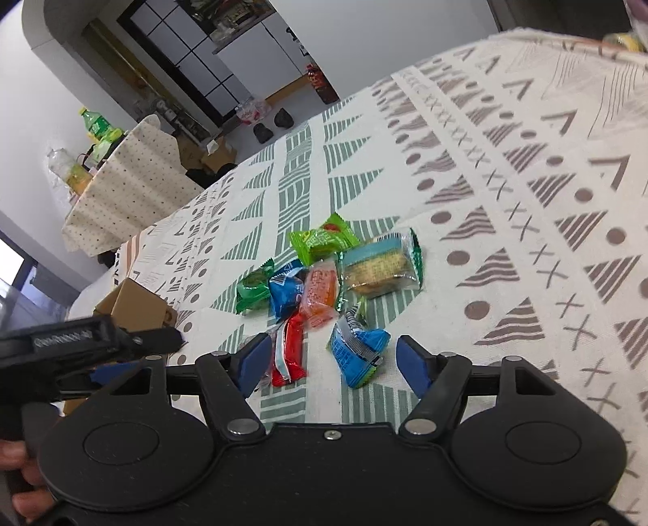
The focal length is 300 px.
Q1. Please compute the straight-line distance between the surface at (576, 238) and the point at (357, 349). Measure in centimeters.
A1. 17.6

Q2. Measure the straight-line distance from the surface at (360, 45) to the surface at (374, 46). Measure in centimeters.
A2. 6.6

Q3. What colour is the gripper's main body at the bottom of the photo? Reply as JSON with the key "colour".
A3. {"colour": "black"}

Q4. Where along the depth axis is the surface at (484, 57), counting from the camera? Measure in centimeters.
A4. 32.8

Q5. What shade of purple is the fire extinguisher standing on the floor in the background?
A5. The fire extinguisher is not purple; it is red.

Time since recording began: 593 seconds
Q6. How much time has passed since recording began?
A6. 593 seconds have passed since recording began.

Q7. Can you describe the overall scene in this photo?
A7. A black gripper with two jaws reaches over a surface covered with a patterned cloth, where a small pile of colourful wrapped snacks lies. A cardboard box sits near the left edge of the cloth. In the background there is a smaller covered table with bottles on it, and a doorway leading to another room.

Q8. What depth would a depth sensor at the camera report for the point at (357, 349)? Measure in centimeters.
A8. 19.0

